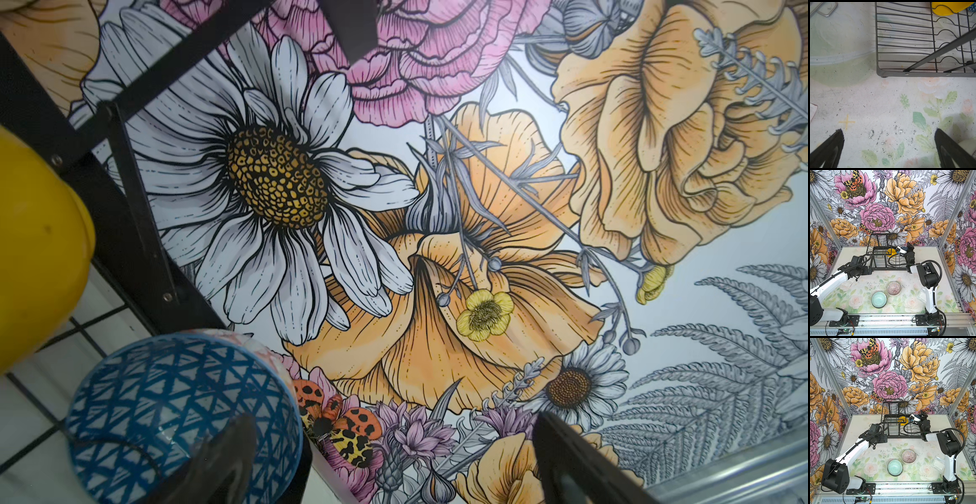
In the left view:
Side of the blue-patterned bowl near (175,405) with respect to the end effector: left or right?

left

would 100 mm of forward travel leave the gripper short of the blue-patterned bowl near (175,405)
Write 1 for yes and 0 for no.

0

